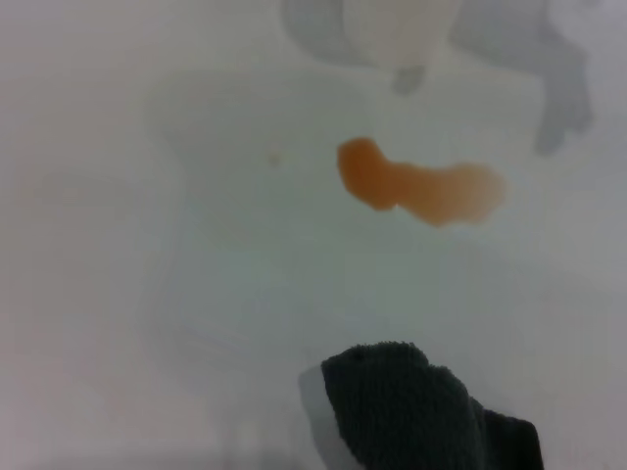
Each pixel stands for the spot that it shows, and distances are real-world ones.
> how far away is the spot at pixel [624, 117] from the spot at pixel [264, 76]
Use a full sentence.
The spot at pixel [264, 76] and the spot at pixel [624, 117] sit about 18.0cm from each other.
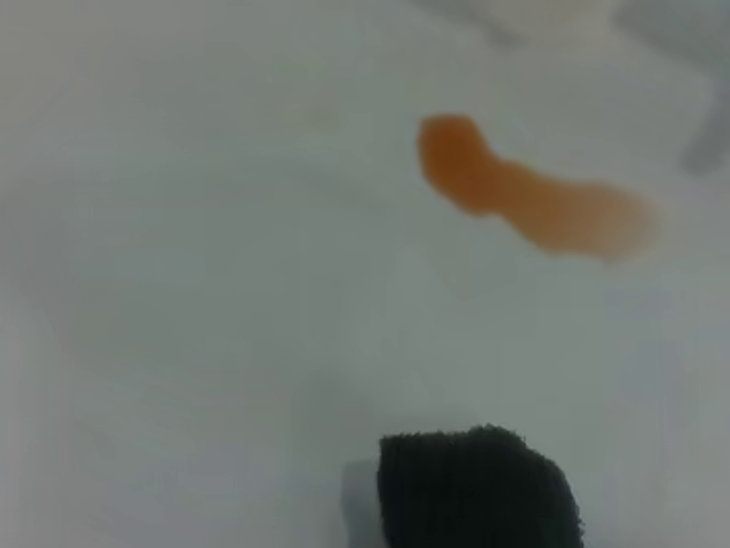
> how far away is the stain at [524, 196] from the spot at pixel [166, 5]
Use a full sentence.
The spot at pixel [166, 5] and the stain at [524, 196] sit about 12.2cm from each other.
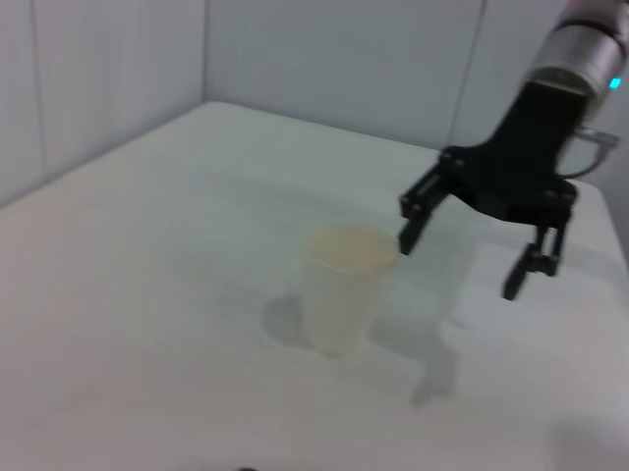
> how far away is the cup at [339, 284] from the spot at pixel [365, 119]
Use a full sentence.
The spot at pixel [365, 119] and the cup at [339, 284] sit about 53.3cm from each other.
